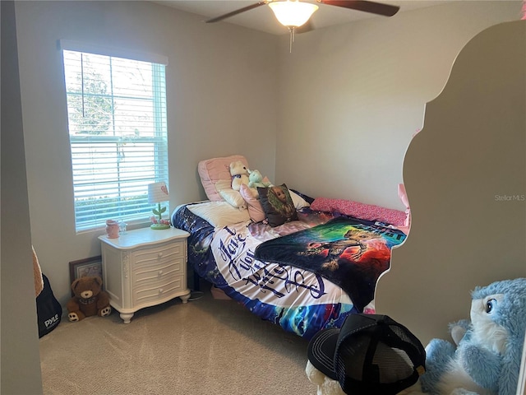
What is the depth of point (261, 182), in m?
3.436
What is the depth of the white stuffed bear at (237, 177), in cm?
355.7
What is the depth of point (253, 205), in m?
3.244
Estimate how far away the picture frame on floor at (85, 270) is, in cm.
300.8
